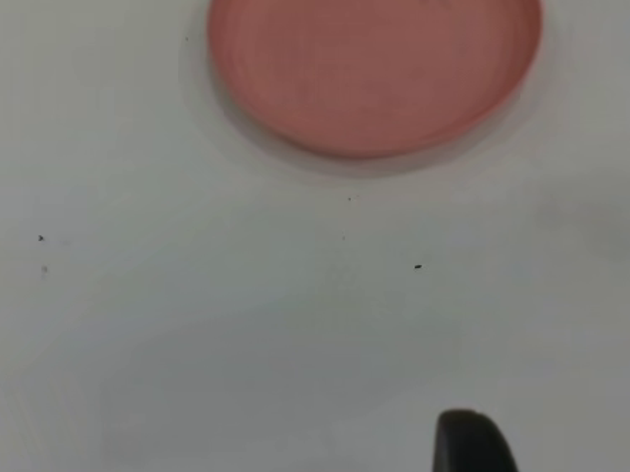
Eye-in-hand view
lens-to-surface at <298, 424> distance: 439 millimetres
depth excess of the surface at <251, 26> over the surface at <177, 409>: 112 millimetres
the surface at <424, 441> z distance from camera: 433 millimetres
est. distance the surface at <424, 441> to the surface at <4, 317>: 234 millimetres
the surface at <381, 120> z distance from camera: 521 millimetres
the surface at <473, 273> distance to camera: 475 millimetres
sensor-to-surface at <4, 317> distance: 472 millimetres
